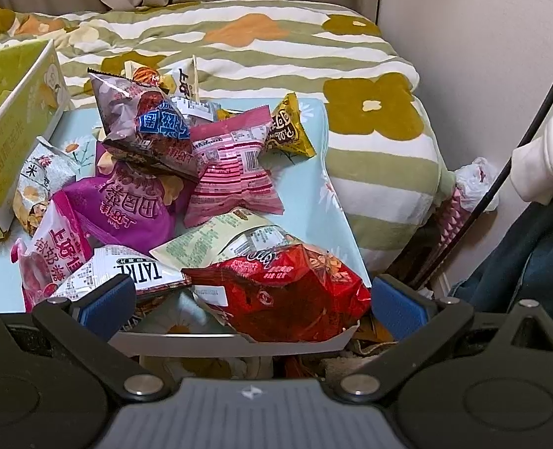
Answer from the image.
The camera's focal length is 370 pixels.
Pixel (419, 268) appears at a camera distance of 102.8 cm.
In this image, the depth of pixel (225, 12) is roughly 111.4 cm.
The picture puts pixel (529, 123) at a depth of 65.5 cm.
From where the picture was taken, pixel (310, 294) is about 23.9 cm away.
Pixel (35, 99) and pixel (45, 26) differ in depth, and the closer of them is pixel (35, 99).
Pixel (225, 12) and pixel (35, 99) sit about 92.2 cm from each other.
